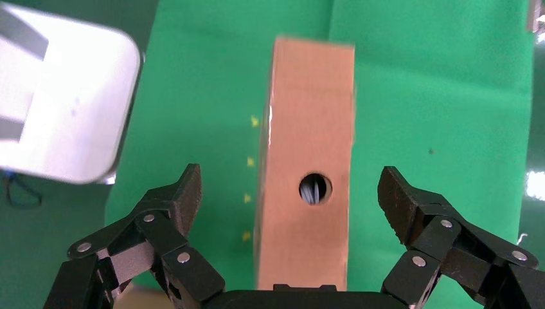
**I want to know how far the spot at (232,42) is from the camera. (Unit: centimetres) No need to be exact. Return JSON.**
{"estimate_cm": 42}

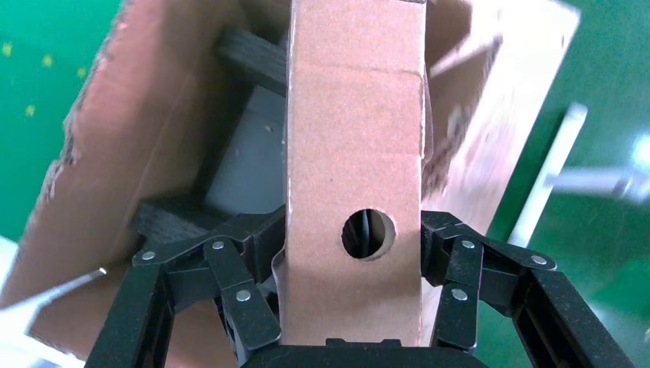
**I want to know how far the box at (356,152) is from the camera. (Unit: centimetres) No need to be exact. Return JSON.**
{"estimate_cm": 12}

